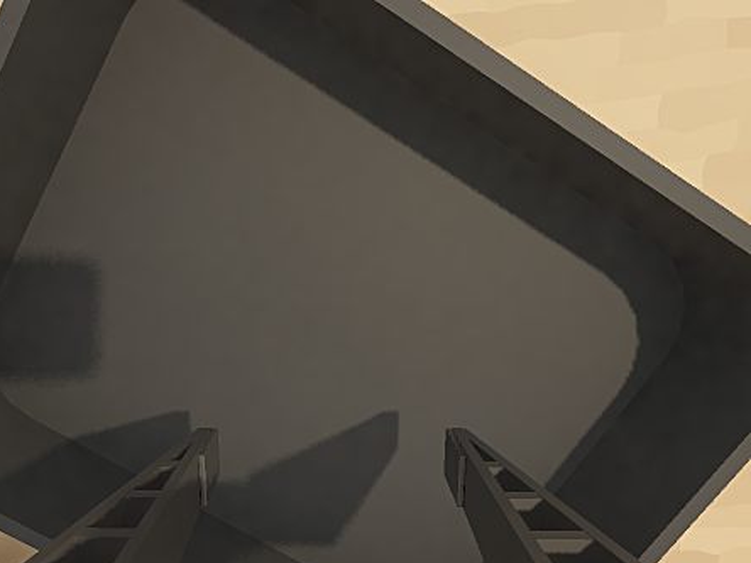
(1) what correction lines the end effector up with the tray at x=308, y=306? horizontal and vertical
Tell me briefly.
Solution: 0.8 centimeters to the left and 3.6 centimeters up, roughly.
(2) If the gripper moves 7 centimeters in the direction it points, is it still short of the tray, or not? Write 1 for yes and 0 for no.
Solution: 0
(3) What is the spot at x=606, y=196's position relative to the fingertips, in the tool frame? Reply in plain English.
Solution: Should be 8.0 centimeters to the right, 7.2 centimeters up and 1.9 centimeters forward.
(4) Is the gripper to the left of the spot at x=49, y=447 in the image? Write 1 for yes and 0 for no.
Solution: 0
